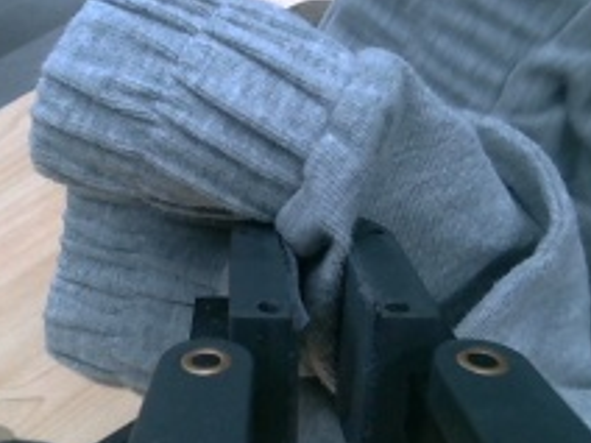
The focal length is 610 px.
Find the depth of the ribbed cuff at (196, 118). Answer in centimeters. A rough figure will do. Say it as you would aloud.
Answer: Nine centimetres
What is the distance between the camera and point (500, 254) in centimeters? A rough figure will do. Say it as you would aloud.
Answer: Eleven centimetres
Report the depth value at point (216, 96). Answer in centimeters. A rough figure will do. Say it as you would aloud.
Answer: Nine centimetres
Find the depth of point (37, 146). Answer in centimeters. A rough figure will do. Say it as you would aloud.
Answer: Ten centimetres
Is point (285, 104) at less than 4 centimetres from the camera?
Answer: No
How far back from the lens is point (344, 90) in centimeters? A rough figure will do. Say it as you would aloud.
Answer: Nine centimetres
